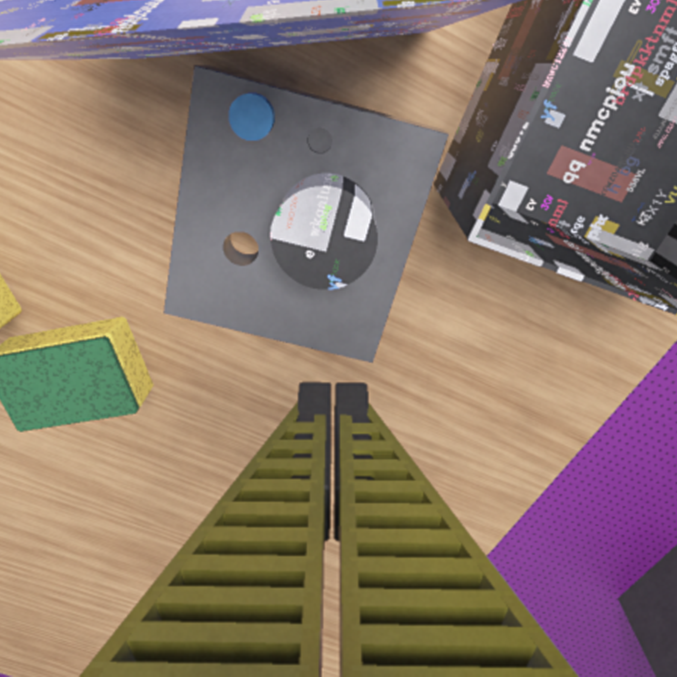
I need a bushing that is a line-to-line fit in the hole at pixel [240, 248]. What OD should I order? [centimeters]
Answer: 2.1 centimeters
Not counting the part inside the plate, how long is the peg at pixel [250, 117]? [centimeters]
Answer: 0.8 centimeters
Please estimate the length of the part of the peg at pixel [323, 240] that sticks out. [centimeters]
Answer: 3.2 centimeters
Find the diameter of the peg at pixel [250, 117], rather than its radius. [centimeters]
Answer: 2.2 centimeters
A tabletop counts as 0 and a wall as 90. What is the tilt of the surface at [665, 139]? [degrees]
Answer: 0 degrees
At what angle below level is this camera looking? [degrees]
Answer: 62 degrees
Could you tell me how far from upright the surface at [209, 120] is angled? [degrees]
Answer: 90 degrees
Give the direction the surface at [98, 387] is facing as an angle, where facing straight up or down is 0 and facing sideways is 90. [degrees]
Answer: 0 degrees
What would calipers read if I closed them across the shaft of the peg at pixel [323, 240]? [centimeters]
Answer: 5.4 centimeters
